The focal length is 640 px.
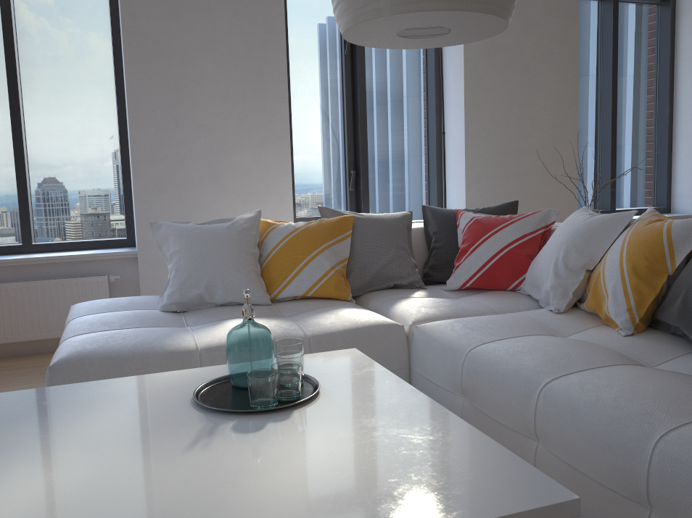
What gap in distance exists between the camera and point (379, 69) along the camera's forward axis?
4.86 meters

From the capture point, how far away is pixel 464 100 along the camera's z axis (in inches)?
181

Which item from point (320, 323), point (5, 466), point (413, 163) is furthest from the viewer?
point (413, 163)

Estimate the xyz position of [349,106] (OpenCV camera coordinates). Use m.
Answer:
(0.02, -1.13, 4.76)

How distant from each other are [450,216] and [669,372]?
5.90 feet

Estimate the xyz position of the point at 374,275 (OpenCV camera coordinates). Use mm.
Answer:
(143, 83, 3217)

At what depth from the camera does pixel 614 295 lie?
2.29 m

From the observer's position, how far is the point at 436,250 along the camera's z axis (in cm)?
345

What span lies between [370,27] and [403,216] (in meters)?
1.56

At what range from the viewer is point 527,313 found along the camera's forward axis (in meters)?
2.60

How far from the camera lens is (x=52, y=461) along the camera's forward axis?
4.29ft

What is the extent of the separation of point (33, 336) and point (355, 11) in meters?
2.97

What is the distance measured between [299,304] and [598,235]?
1.32 m

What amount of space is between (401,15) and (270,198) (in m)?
2.46

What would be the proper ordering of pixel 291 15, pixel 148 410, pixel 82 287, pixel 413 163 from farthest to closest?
pixel 413 163
pixel 291 15
pixel 82 287
pixel 148 410

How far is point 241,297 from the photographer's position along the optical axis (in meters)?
2.95

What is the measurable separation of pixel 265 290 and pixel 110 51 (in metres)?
2.26

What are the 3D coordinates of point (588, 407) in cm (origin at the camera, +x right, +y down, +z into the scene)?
(62, 38, 165)

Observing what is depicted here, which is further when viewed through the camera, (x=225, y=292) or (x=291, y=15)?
(x=291, y=15)

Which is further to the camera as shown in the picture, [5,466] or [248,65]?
[248,65]

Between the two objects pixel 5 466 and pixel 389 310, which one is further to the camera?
pixel 389 310

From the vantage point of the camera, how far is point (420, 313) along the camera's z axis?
2.70m

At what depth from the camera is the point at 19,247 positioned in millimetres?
4048
